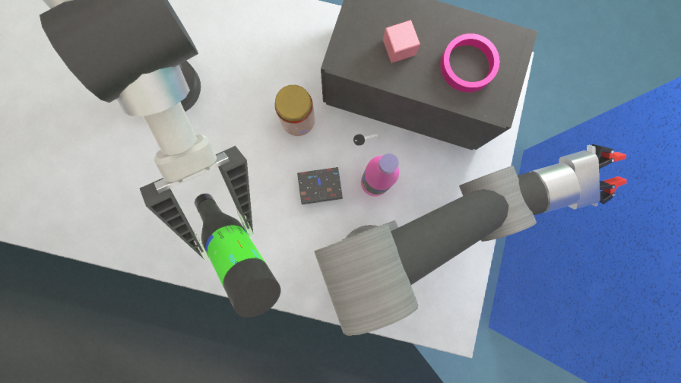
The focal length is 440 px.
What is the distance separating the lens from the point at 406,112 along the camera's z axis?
823 millimetres

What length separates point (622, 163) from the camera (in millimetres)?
1054

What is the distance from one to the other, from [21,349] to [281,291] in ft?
1.404

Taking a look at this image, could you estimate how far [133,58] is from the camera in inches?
15.57

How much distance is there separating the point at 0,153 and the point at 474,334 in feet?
3.429

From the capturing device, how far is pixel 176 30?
39.7 centimetres

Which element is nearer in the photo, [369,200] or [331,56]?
[331,56]

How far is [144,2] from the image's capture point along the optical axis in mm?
380

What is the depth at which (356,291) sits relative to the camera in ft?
1.538

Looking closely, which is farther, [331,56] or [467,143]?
[467,143]

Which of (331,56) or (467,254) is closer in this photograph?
(331,56)

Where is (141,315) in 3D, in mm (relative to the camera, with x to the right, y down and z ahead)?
(-448, 280, 987)

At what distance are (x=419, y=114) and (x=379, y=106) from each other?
0.263ft

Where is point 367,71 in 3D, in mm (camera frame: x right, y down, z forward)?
(46, -206, 754)

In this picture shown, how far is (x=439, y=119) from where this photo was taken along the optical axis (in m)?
0.807

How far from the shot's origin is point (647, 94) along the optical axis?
102.6 cm

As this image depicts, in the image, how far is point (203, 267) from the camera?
35.09 inches

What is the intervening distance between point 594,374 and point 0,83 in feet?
4.697

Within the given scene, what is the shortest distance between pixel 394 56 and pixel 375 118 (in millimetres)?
203

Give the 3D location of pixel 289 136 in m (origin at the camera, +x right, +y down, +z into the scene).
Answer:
(-0.107, -0.116, 0.925)

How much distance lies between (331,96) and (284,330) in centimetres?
65.6
